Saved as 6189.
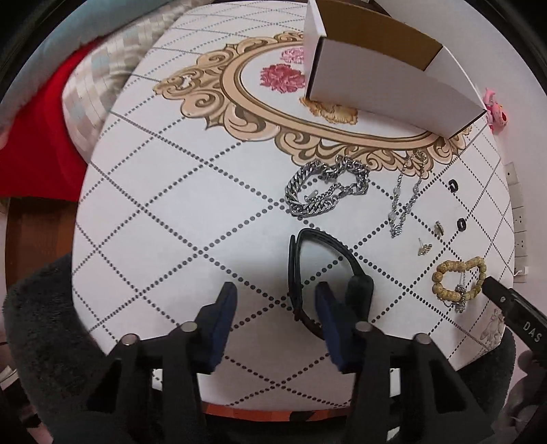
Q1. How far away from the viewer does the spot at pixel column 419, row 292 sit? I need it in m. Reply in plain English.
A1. The spot at pixel column 419, row 292 lies at roughly 0.141 m from the camera.

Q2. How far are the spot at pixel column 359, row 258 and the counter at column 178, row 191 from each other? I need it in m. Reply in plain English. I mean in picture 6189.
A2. The estimated distance from the counter at column 178, row 191 to the spot at pixel column 359, row 258 is 0.143 m.

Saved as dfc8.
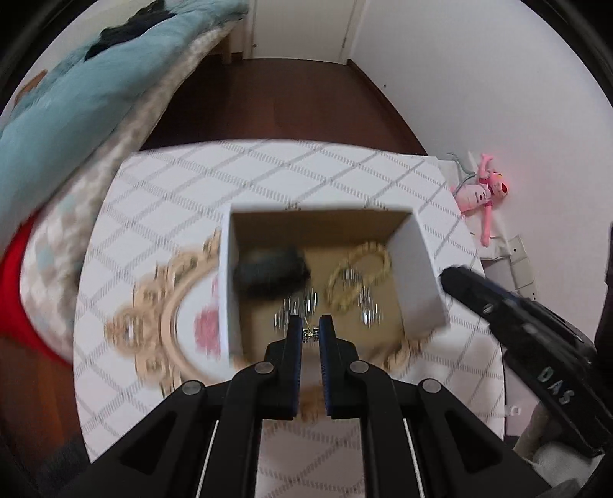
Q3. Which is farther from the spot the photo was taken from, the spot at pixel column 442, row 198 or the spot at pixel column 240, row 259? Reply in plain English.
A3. Of the spot at pixel column 442, row 198 and the spot at pixel column 240, row 259, the one farther from the camera is the spot at pixel column 442, row 198.

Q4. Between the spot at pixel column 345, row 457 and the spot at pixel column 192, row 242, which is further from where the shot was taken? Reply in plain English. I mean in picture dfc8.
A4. Of the pair the spot at pixel column 192, row 242 and the spot at pixel column 345, row 457, the one farther out is the spot at pixel column 192, row 242.

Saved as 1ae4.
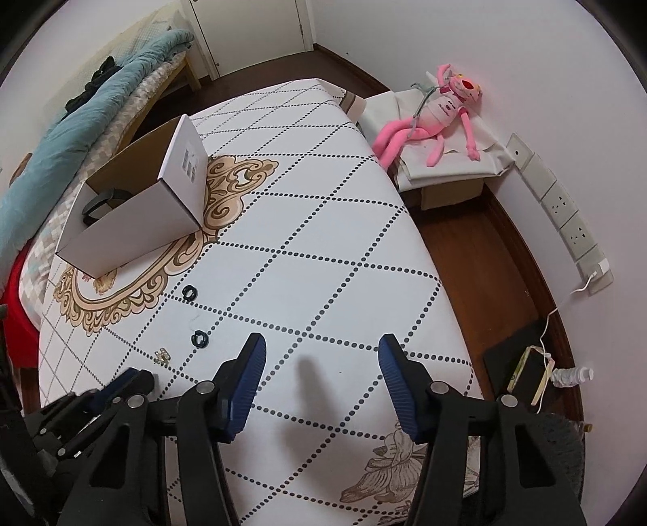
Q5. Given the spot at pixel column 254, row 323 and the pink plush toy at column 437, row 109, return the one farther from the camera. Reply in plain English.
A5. Between the pink plush toy at column 437, row 109 and the spot at pixel column 254, row 323, the one that lies farther from the camera is the pink plush toy at column 437, row 109.

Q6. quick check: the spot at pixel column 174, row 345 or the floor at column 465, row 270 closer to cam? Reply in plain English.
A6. Of the spot at pixel column 174, row 345 and the floor at column 465, row 270, nearest the camera position is the spot at pixel column 174, row 345.

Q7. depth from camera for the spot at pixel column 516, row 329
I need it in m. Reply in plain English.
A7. Measured from the camera, the spot at pixel column 516, row 329 is 0.521 m away.

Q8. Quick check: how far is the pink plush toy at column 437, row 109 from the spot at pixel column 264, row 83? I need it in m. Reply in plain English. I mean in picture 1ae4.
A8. The estimated distance from the spot at pixel column 264, row 83 to the pink plush toy at column 437, row 109 is 1.325 m.

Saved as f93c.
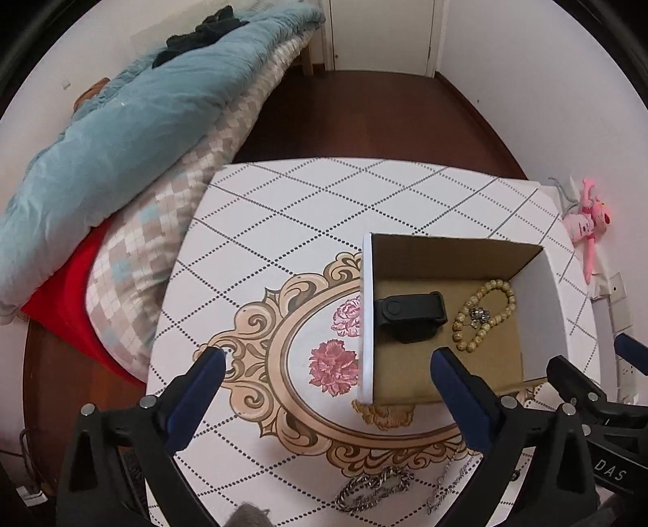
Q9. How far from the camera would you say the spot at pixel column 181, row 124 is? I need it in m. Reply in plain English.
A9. In camera coordinates, the spot at pixel column 181, row 124 has a depth of 0.298 m.

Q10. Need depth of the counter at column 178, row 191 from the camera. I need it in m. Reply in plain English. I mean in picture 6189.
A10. The picture puts the counter at column 178, row 191 at a depth of 0.144 m.

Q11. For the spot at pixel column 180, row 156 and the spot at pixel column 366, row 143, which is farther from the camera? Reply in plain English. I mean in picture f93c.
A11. Of the spot at pixel column 180, row 156 and the spot at pixel column 366, row 143, the more remote from the camera is the spot at pixel column 366, row 143.

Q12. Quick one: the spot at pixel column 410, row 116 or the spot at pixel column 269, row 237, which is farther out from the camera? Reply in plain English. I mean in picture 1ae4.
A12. Between the spot at pixel column 269, row 237 and the spot at pixel column 410, row 116, the more distant from the lens is the spot at pixel column 410, row 116.

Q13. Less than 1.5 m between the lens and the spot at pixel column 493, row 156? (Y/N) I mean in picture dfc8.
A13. Y

